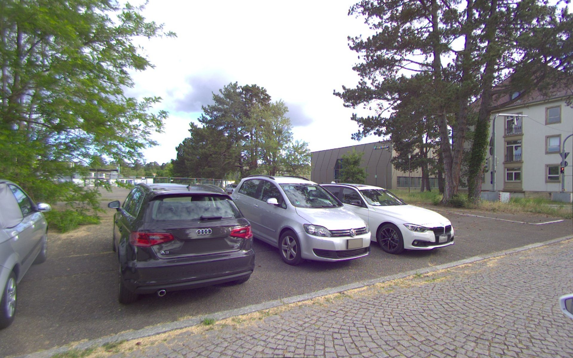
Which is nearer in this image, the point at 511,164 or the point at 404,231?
the point at 404,231

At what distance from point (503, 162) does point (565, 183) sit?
6997mm

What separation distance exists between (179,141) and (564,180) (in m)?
71.8

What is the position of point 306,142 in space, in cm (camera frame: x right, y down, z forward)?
(275, -580, 4563)

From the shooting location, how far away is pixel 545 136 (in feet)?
121

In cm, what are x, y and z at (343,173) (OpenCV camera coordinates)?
(903, -121, 4813)

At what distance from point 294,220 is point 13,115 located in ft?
31.0

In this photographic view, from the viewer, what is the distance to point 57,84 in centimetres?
635

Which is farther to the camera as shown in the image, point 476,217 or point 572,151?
point 572,151

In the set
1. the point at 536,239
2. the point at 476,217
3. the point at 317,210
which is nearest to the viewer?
the point at 317,210

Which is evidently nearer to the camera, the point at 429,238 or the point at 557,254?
the point at 429,238

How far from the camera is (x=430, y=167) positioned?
130 ft

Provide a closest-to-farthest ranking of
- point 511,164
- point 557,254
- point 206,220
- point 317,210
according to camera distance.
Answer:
point 206,220 → point 317,210 → point 557,254 → point 511,164

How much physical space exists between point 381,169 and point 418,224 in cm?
5547

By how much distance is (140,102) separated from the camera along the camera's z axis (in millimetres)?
8428

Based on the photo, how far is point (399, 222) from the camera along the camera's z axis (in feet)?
21.1

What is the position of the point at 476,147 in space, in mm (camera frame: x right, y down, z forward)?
(11820, -2062, 18533)

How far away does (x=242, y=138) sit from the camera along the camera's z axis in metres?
49.2

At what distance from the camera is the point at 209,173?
46.8 meters

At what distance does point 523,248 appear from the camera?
7573 mm

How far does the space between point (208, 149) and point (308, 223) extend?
4253 centimetres

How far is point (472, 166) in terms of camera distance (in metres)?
18.6

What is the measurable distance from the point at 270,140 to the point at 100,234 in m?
35.2
